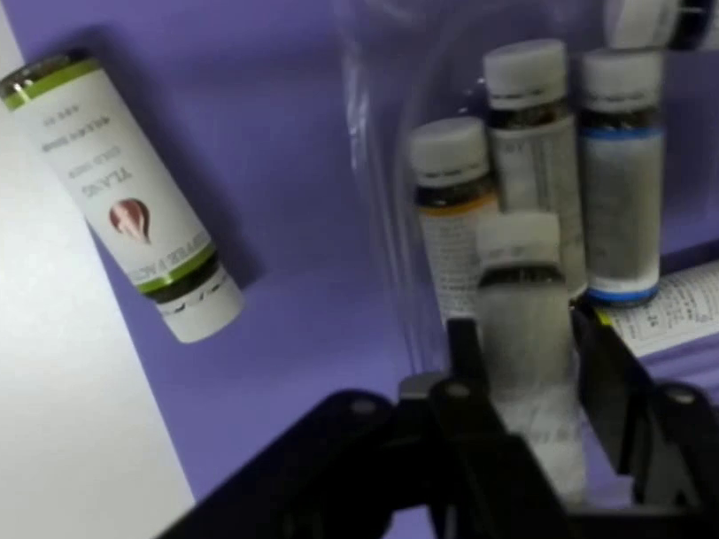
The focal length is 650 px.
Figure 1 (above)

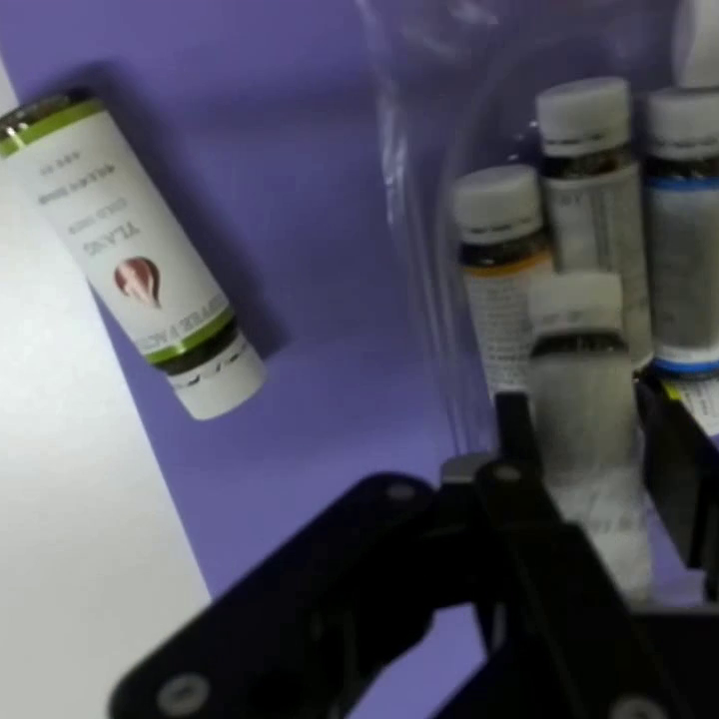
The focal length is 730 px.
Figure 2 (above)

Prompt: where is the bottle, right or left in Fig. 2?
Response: left

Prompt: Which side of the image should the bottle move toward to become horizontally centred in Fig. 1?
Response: right

